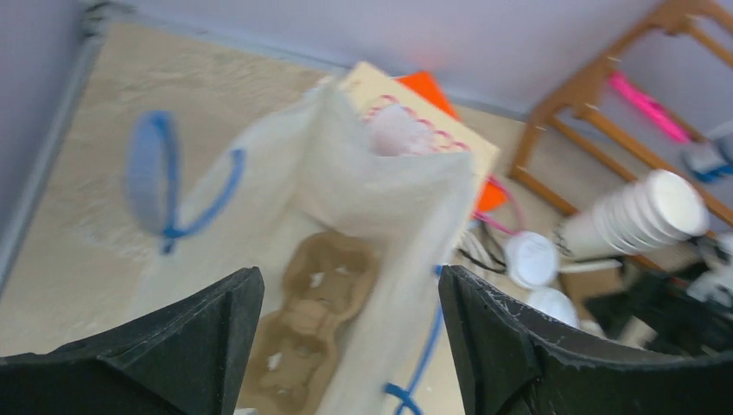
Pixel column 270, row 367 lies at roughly 40.1 centimeters from the camera.
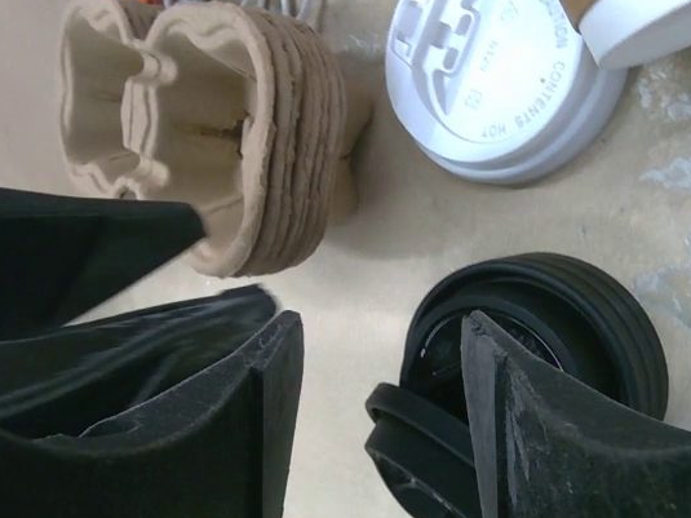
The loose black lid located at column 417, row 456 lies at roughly 17.5 centimeters from the camera.
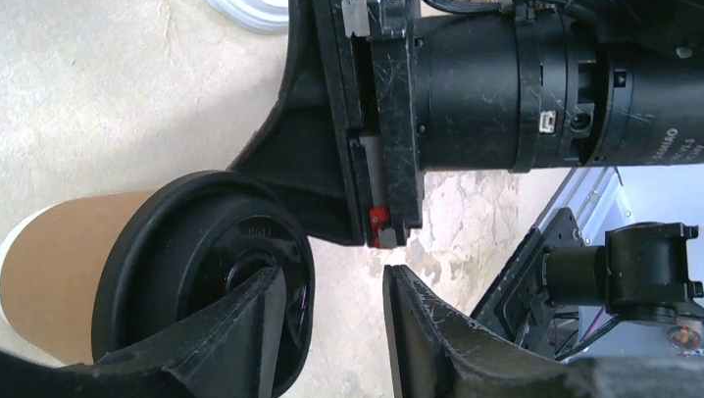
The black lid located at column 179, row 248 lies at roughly 12.2 centimeters from the camera.
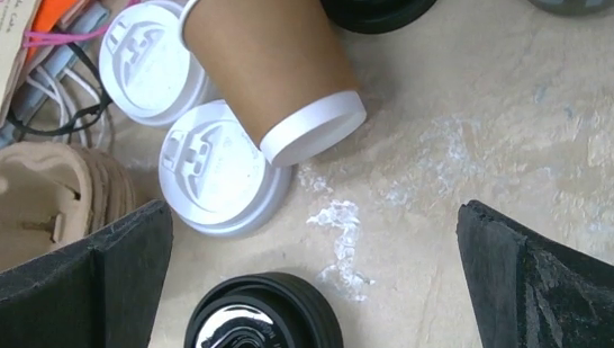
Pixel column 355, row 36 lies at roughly 30.8 centimeters from the camera.
